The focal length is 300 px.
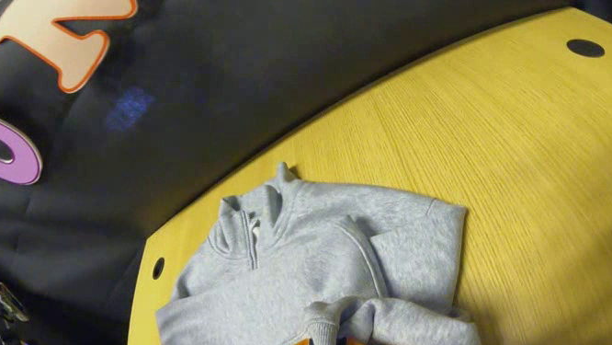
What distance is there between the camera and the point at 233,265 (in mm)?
333

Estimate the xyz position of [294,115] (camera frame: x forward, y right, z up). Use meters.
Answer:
(0.463, -0.019, 0.104)

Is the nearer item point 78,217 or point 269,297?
point 269,297

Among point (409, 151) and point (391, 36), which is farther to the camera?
point (391, 36)

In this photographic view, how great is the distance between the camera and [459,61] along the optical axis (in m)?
0.35

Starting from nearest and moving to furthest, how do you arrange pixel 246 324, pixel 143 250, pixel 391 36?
pixel 246 324 < pixel 391 36 < pixel 143 250

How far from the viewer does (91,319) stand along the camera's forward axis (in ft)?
2.07

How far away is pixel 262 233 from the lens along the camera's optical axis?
0.33 m

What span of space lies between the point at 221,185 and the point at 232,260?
0.784 feet

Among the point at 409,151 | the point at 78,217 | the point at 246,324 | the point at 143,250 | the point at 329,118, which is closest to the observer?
the point at 246,324

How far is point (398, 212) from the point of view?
0.784 feet

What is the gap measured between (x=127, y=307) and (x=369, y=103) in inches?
36.17

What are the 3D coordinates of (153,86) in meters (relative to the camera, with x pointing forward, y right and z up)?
(0.392, -0.233, 0.159)

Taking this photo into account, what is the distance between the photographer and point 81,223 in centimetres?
54.5

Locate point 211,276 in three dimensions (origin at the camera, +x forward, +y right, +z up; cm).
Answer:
(34.9, -12.6, -14.9)

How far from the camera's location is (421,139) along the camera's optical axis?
0.31 m

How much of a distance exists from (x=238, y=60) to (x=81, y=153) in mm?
353

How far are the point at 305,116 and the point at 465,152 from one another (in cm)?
26.8

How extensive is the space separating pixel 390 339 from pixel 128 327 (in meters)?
1.00

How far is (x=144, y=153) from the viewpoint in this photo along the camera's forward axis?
0.48 metres

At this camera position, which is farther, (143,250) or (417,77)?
(143,250)

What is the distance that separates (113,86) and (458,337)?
52.9cm

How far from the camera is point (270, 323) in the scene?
242 mm
